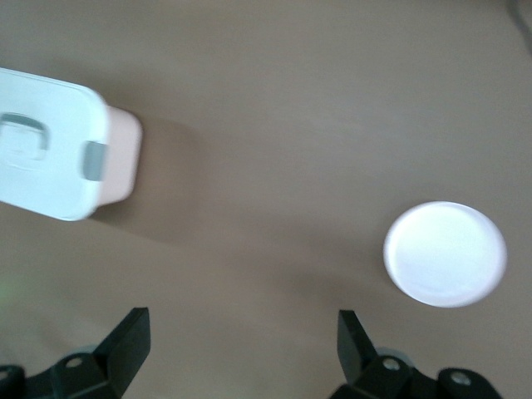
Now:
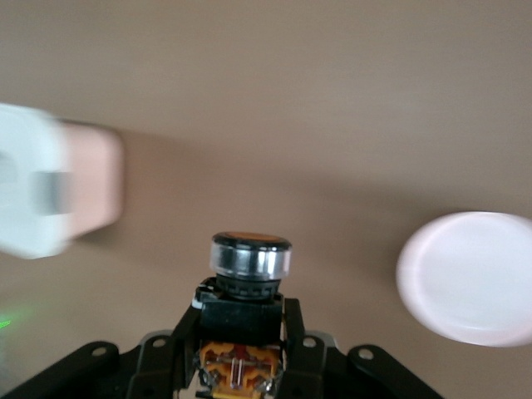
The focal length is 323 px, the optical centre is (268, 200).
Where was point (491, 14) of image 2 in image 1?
[460, 63]
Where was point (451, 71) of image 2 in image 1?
[432, 99]
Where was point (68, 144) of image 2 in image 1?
[113, 121]
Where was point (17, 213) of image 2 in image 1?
[61, 176]
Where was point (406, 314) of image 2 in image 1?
[386, 284]
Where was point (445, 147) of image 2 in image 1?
[424, 154]
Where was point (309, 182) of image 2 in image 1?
[317, 173]
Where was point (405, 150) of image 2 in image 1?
[394, 154]
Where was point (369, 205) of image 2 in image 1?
[364, 195]
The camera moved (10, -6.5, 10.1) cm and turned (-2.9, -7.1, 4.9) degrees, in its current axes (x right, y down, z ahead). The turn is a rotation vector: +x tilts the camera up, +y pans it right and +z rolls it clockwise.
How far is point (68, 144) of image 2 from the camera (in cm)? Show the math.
In image 1: (113, 121)
Lens distortion: small
Corrected for the turn = (113, 121) rotated by (2.9, 7.1, -4.9) degrees = (152, 119)
Disparity in x = 152 - 68 = 84 px
Pixels from centre = 152 - 268 = -116 px
Depth = (focal length · move right - pixels from centre · move ahead) / disparity = (323 · 10 - (-116) · 10.1) / 84 = (3230 - (-1171.6)) / 84 = 4401.6 / 84 = 52.4 cm
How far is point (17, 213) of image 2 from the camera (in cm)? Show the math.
In image 1: (61, 176)
Lens distortion: small
Corrected for the turn = (61, 176) rotated by (2.9, 7.1, -4.9) degrees = (111, 177)
Disparity in x = 111 - 17 = 94 px
Pixels from centre = 111 - 268 = -157 px
Depth = (focal length · move right - pixels from centre · move ahead) / disparity = (323 · 10 - (-157) · 10.1) / 94 = (3230 - (-1585.7)) / 94 = 4815.7 / 94 = 51.2 cm
